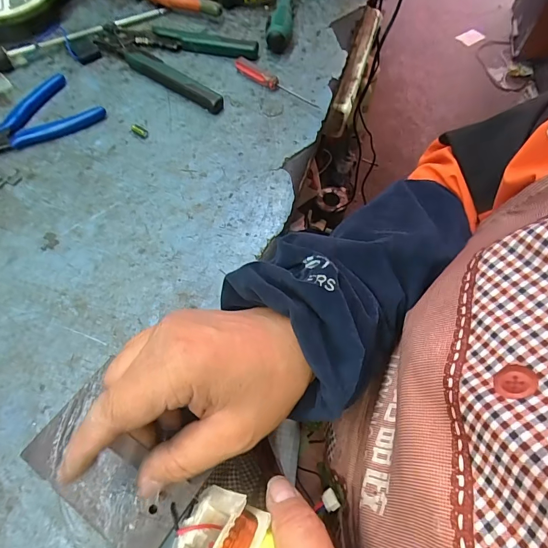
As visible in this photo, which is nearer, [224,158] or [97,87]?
[224,158]

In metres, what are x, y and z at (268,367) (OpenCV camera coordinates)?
(-0.003, 0.051, 0.209)

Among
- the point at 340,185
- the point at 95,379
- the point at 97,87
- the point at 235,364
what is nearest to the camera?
the point at 235,364

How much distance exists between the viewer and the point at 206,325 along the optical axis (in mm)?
209

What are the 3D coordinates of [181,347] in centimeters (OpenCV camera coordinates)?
(-4.6, 3.6, 19.1)

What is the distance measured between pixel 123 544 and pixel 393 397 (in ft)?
0.61

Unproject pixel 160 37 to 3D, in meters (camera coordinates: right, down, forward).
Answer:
(-0.133, -0.277, 0.450)

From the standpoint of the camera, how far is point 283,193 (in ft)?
1.18

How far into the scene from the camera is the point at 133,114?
40.5 centimetres

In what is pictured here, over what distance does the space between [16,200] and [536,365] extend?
1.338ft

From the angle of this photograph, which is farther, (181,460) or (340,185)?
(340,185)

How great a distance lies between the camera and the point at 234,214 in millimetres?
347

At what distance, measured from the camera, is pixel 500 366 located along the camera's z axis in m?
0.17

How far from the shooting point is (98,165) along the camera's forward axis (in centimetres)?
37.1

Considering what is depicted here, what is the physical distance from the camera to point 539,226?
19.6cm

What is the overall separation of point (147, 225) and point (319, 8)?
1.307 feet

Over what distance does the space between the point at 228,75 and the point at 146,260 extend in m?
0.25

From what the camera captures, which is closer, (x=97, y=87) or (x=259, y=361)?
(x=259, y=361)

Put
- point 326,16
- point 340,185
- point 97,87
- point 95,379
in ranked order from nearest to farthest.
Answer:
point 95,379 < point 97,87 < point 326,16 < point 340,185

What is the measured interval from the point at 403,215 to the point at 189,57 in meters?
0.33

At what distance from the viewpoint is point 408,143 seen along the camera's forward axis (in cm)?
160.0

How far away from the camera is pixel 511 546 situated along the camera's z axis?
144 millimetres

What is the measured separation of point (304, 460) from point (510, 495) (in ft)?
0.65
